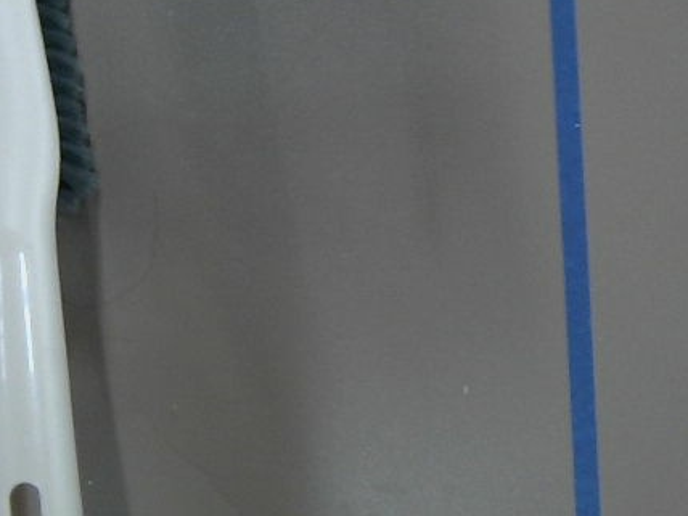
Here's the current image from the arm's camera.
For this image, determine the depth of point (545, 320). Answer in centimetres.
30 cm
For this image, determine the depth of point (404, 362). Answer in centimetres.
30 cm
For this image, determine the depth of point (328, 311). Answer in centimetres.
30 cm
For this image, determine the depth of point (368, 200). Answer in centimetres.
30 cm
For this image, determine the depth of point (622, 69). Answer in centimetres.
30 cm
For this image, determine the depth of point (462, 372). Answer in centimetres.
30 cm
